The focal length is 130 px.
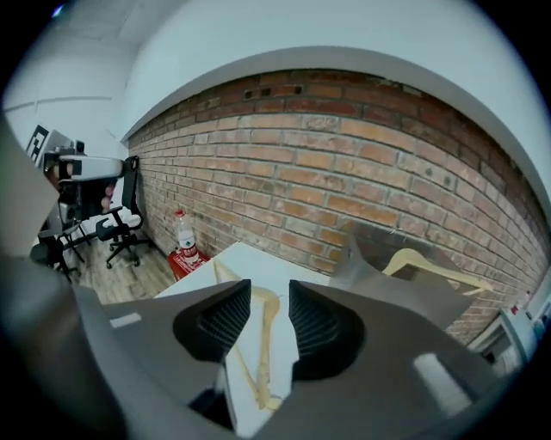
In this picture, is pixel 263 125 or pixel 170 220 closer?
pixel 263 125

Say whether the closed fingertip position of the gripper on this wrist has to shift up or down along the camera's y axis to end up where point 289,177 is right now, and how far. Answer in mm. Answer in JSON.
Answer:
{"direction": "up", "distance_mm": 188}

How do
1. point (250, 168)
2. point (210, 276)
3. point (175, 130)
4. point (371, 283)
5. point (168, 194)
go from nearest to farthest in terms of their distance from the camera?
point (371, 283)
point (210, 276)
point (250, 168)
point (175, 130)
point (168, 194)

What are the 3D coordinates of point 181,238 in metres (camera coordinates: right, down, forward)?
(-0.481, 0.110, 0.594)

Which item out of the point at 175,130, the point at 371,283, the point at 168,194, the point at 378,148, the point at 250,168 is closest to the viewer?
the point at 371,283

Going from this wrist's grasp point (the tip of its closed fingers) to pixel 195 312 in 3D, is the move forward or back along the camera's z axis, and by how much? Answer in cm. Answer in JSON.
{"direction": "back", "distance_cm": 5.8}

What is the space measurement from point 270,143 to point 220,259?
18.30 inches

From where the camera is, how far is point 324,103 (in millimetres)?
308

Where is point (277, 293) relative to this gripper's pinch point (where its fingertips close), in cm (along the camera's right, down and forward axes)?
(2.1, 18.1, 25.9)

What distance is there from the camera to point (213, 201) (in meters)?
0.607

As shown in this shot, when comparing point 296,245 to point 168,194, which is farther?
point 168,194

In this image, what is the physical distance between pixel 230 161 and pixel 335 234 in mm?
493

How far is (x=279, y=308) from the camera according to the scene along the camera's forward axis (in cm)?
31.9

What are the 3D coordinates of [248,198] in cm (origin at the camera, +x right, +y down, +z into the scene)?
(-10.0, -7.5, 51.4)

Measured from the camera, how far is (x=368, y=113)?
0.266 m

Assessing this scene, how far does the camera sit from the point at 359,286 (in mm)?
193

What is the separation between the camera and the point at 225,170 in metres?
0.526

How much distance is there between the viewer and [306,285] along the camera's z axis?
0.086 metres

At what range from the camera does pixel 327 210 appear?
40.2cm

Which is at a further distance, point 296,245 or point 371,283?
point 296,245

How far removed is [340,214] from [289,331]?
1.192ft

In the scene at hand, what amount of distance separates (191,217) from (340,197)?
802 mm

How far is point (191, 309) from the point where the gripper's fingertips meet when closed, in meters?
0.066

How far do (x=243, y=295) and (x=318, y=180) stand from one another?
38.4 centimetres

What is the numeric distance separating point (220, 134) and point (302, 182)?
41.3cm

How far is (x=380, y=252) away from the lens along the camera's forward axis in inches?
14.03

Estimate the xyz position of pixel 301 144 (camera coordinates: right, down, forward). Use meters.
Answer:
(0.091, -0.232, 0.377)
